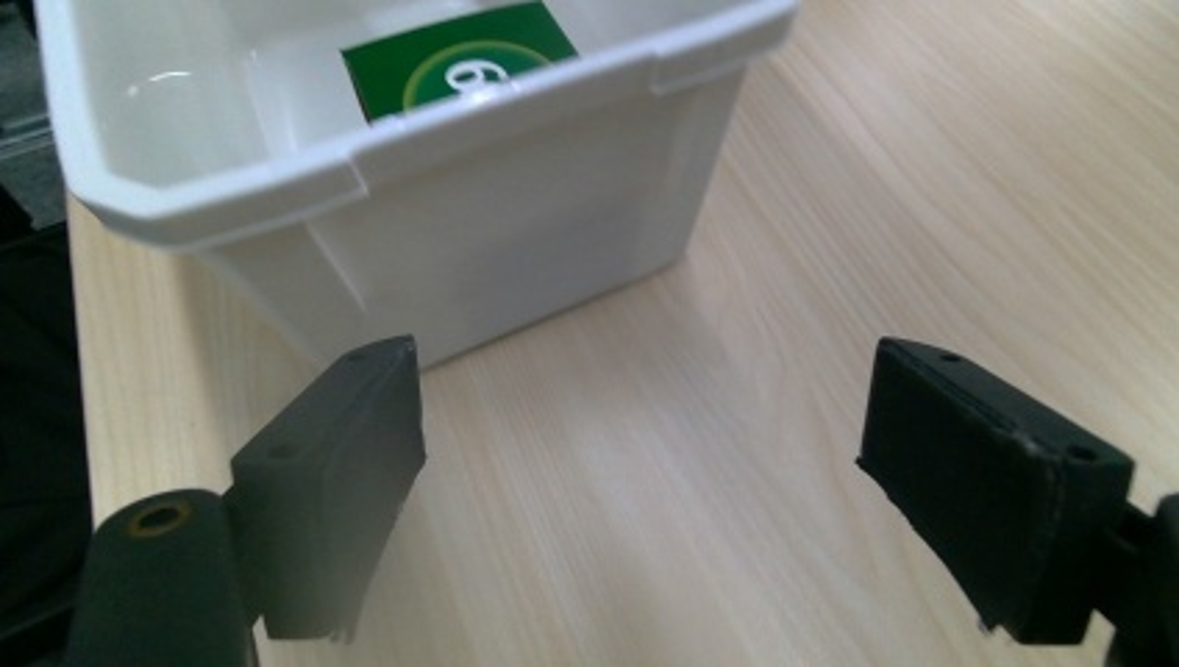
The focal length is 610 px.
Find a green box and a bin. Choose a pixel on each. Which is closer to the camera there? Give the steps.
Green box: at (460, 65), depth: about 20.2 cm
Bin: at (460, 209), depth: about 15.8 cm
Compare the depths: 15.8 < 20.2
Closer to the camera: bin
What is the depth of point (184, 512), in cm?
6.3
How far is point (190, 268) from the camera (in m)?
0.26
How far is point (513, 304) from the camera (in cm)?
21.9
